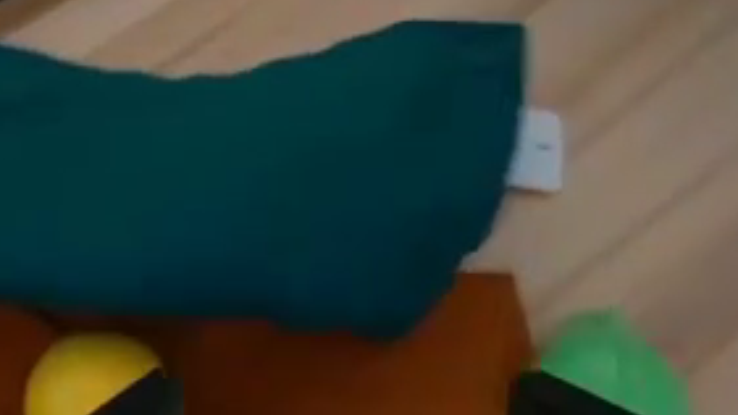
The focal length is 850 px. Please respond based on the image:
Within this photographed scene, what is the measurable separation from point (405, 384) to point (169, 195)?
3.92 inches

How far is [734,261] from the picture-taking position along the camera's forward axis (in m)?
0.326

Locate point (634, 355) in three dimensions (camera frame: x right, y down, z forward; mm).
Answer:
(79, 45, 265)

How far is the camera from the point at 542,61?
1.159 ft

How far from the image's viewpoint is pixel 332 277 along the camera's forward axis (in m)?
0.244

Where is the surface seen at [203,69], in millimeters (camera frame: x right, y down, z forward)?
(-65, -54, 333)

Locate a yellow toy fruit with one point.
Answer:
[87,382]

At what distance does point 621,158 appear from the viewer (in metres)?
0.338

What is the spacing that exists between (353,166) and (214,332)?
69 mm

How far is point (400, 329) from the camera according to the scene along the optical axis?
26.6 cm

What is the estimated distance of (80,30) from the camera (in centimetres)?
33.4

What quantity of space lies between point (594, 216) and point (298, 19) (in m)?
0.139

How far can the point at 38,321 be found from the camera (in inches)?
10.36

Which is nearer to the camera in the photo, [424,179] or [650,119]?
[424,179]

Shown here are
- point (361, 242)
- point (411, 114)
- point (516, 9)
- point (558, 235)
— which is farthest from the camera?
point (516, 9)

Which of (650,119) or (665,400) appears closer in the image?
(665,400)

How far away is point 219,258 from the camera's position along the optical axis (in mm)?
237

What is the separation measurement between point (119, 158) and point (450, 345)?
0.412ft
